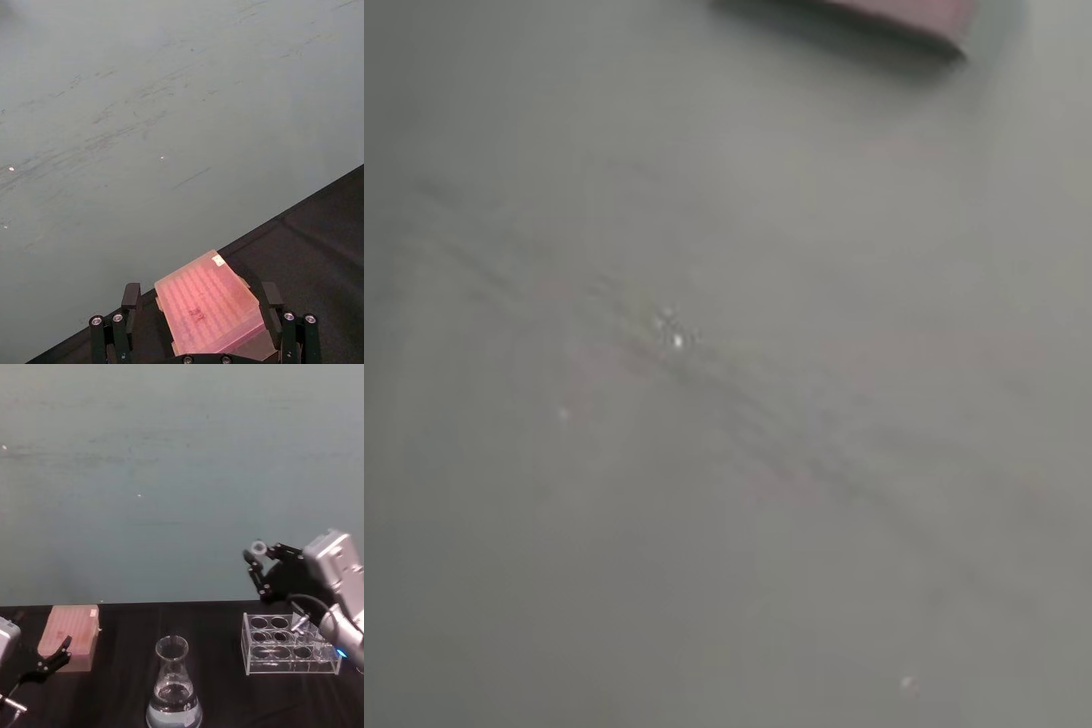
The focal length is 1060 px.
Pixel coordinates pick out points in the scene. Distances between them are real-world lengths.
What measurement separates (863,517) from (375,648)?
54.8 centimetres

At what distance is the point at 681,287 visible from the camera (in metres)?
0.88

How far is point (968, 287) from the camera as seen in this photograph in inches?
29.18

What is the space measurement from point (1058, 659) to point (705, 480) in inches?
12.38

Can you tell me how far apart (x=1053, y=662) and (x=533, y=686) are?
47.4 centimetres

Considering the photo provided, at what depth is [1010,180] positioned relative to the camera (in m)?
0.73

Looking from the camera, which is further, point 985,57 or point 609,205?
point 609,205

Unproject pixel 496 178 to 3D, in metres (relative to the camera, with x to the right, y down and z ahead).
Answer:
(-0.204, -0.165, 1.005)

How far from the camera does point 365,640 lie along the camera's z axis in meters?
1.06

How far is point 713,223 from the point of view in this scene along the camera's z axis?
86.9 cm

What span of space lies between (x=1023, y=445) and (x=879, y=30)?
0.33 metres

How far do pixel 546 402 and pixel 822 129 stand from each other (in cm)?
33.7

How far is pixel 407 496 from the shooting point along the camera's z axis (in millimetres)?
1036

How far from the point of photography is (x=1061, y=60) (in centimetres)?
71.8

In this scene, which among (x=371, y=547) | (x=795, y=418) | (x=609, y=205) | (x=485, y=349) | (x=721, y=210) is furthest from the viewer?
(x=371, y=547)

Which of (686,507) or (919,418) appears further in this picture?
(686,507)

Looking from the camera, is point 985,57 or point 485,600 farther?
point 485,600

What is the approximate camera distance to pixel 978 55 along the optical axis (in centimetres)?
75.3

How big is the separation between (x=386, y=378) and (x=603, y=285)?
0.894 feet

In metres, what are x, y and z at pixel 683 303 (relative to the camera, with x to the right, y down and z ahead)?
(-0.034, -0.047, 0.879)

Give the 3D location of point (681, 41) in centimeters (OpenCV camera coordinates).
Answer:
(-3.5, -26.1, 90.0)

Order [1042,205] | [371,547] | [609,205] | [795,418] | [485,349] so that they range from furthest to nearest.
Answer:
[371,547], [485,349], [609,205], [795,418], [1042,205]

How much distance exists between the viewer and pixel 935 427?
0.74 meters
